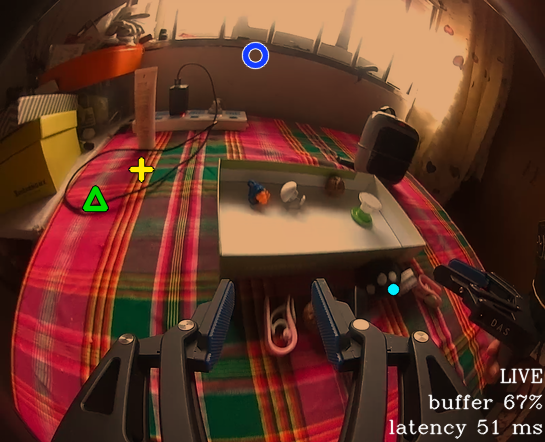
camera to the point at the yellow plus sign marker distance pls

25.6 centimetres

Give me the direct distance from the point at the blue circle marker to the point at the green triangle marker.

53.2 centimetres

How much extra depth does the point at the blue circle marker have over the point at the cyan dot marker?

25.6 centimetres

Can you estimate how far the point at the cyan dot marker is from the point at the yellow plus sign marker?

35.3 centimetres

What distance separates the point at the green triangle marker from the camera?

20.0 centimetres

